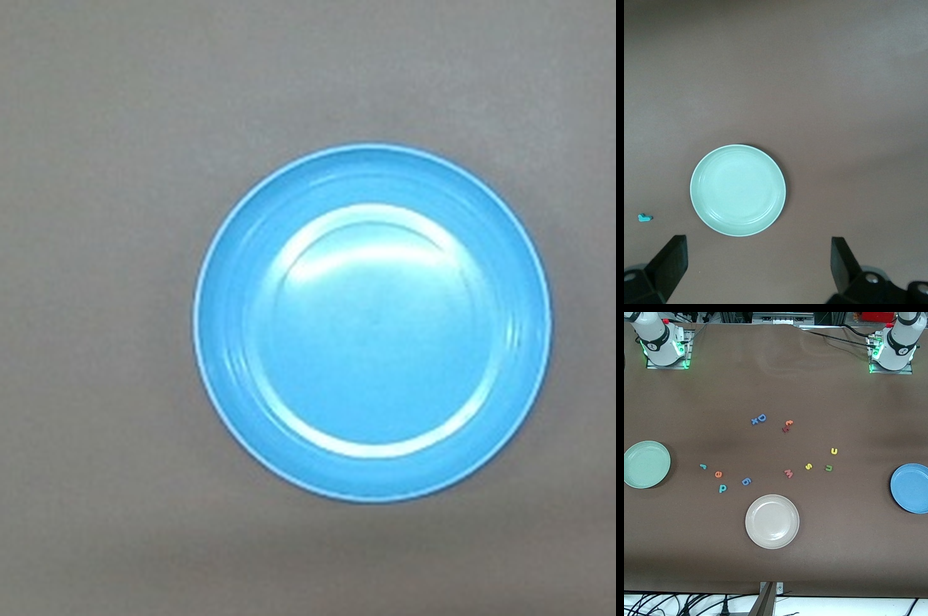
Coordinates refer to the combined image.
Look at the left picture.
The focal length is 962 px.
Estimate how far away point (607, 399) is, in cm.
56.2
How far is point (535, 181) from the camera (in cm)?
54.5
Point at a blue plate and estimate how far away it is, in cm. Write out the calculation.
Location: (374, 325)
Edge pixels: (245, 197), (499, 451)
Apparent size = sqrt((499 - 245)**2 + (451 - 197)**2) = 359 px
Real size ~ 19.9 cm
Distance from the camera = focal length * real size / apparent size = 962 * 19.9 / 359 = 53.3 cm
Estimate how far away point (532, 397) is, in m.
0.537
